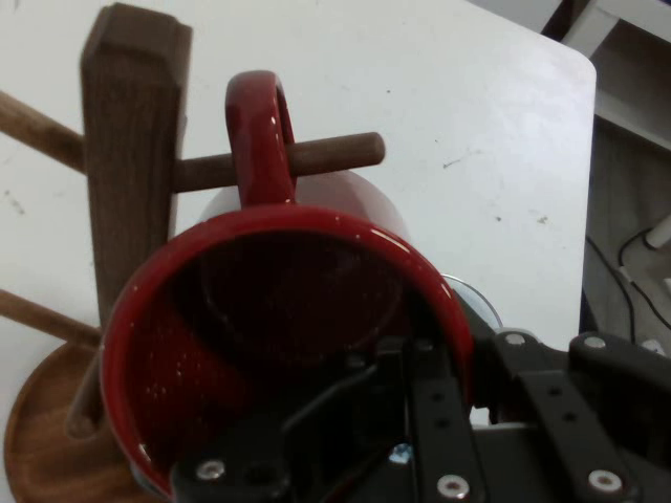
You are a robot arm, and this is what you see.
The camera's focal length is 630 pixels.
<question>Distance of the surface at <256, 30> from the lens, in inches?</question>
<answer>about 24.5 inches</answer>
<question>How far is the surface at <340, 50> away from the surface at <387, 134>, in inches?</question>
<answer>about 4.4 inches</answer>
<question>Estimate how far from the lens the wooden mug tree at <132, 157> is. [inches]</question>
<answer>about 6.9 inches</answer>
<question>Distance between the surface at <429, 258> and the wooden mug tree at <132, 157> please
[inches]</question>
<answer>about 15.3 inches</answer>
